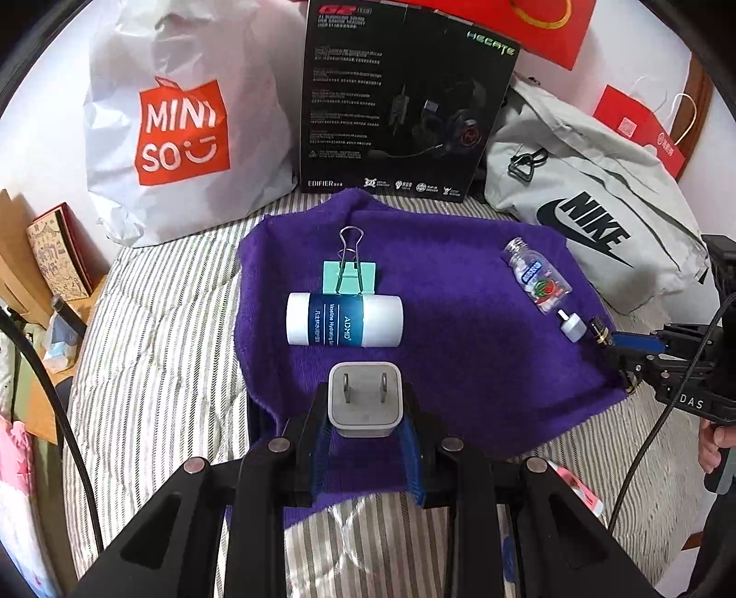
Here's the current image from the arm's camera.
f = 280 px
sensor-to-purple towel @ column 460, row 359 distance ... 208 mm.
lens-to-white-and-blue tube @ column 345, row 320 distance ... 177 mm.
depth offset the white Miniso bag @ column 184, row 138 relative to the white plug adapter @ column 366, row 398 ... 50 mm.
